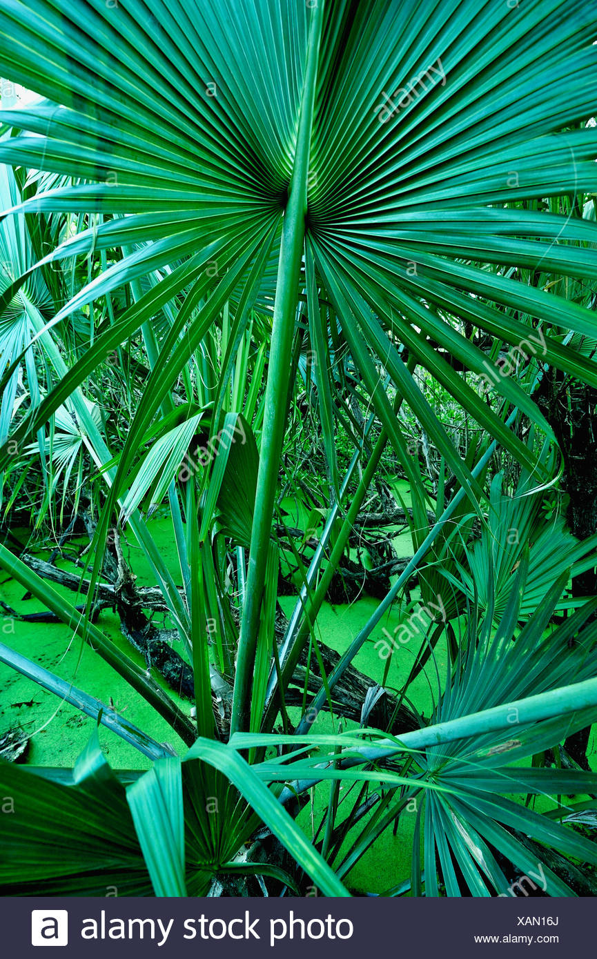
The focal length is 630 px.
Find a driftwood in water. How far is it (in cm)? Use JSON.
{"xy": [179, 668], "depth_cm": 234.2}
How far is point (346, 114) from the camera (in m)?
0.98
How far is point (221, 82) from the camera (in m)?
0.93
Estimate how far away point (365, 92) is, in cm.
96.1
